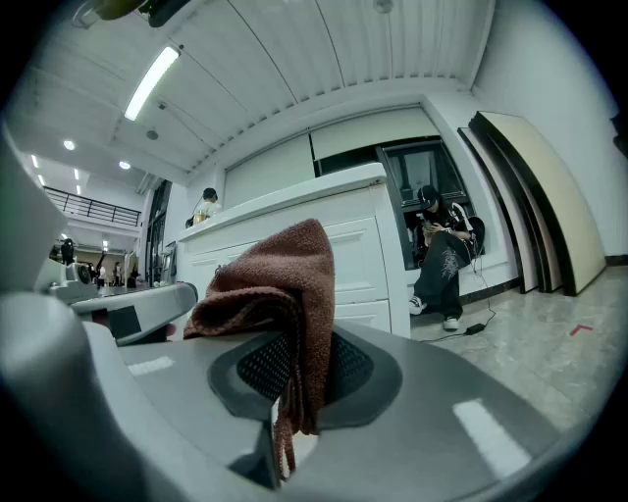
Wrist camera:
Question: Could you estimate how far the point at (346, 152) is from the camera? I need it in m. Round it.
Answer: Approximately 1.75 metres

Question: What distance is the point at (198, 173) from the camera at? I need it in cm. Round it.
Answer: Approximately 260 centimetres

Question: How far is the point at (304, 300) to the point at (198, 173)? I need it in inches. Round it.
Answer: Approximately 156 inches

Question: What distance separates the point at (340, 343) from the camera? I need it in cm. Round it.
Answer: Approximately 7 centimetres

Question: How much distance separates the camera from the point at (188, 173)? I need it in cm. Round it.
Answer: Approximately 268 centimetres

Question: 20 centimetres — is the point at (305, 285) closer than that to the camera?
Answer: Yes

